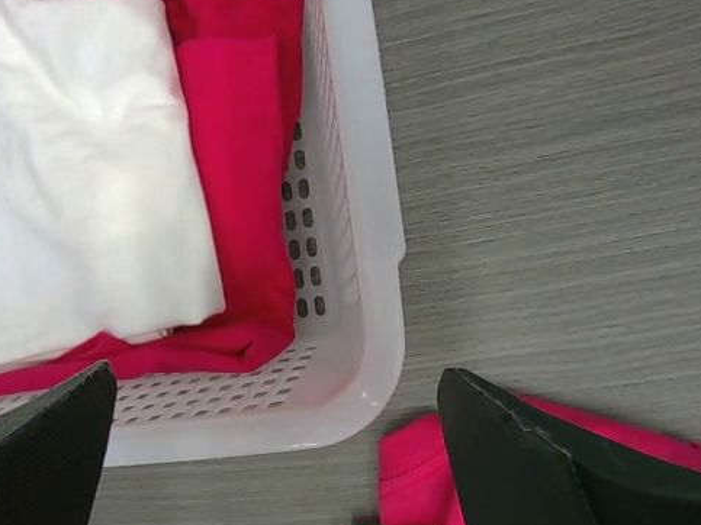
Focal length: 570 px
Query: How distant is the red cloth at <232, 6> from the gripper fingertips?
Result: 20 centimeters
